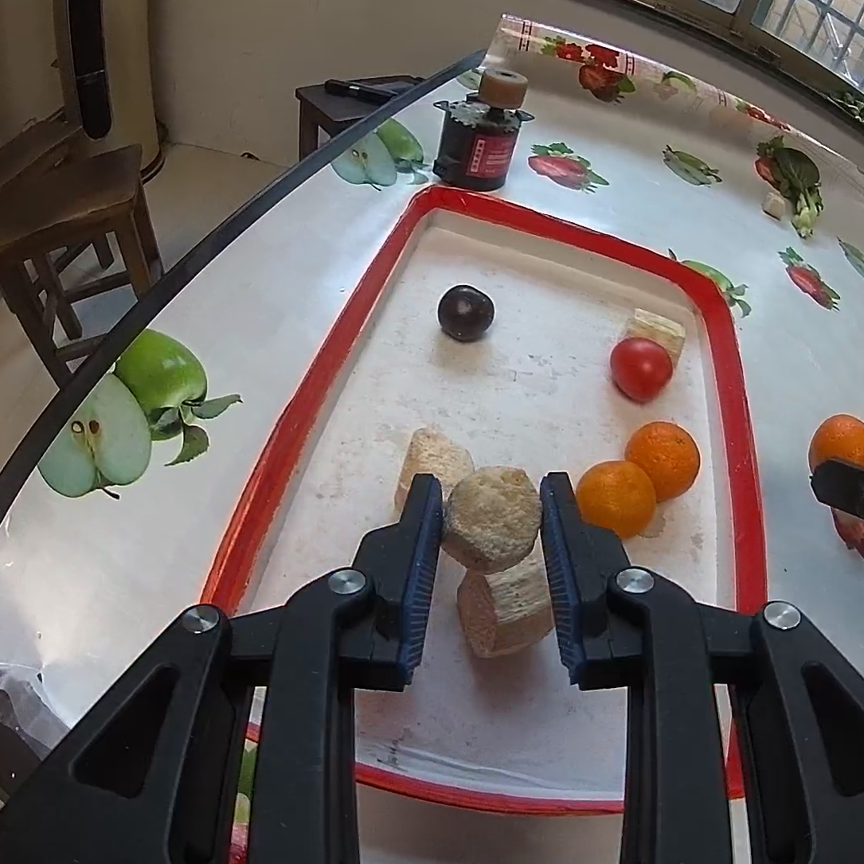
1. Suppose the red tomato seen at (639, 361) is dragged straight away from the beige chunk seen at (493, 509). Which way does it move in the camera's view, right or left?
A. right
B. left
A. right
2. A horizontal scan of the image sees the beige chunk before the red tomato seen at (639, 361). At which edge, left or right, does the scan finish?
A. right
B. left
A. right
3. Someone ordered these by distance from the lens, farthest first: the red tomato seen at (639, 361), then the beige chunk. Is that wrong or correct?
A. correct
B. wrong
A. correct
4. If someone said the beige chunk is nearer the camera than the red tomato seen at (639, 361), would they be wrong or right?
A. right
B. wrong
A. right
